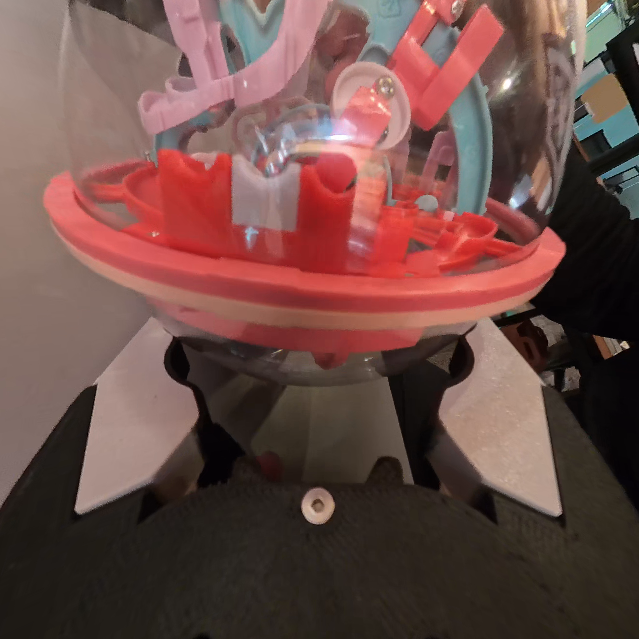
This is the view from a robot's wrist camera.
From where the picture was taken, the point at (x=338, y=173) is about 4.9 centimeters away.
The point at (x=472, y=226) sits 6.1 centimeters from the camera.
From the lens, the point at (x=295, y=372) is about 7.9 centimeters away.
